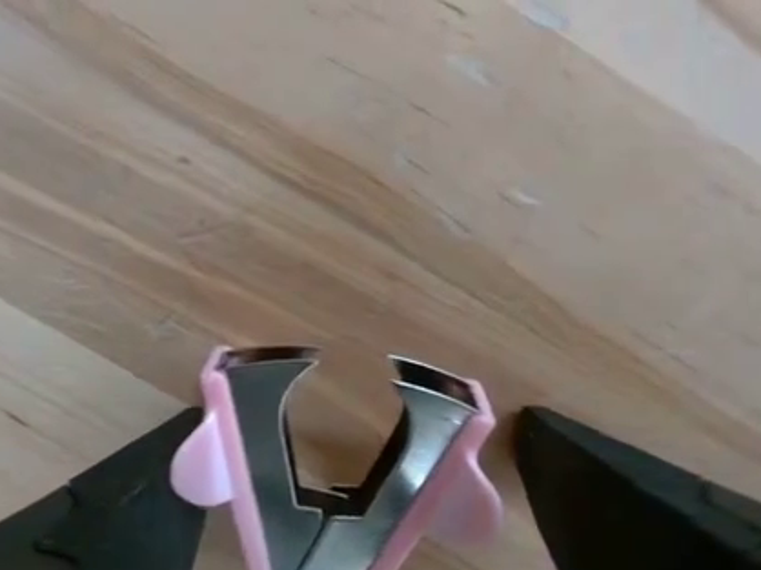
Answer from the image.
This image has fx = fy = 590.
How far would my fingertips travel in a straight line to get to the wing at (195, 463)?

35 millimeters

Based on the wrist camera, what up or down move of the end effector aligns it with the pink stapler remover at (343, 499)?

4 millimeters down

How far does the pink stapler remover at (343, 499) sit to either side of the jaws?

6 millimeters left

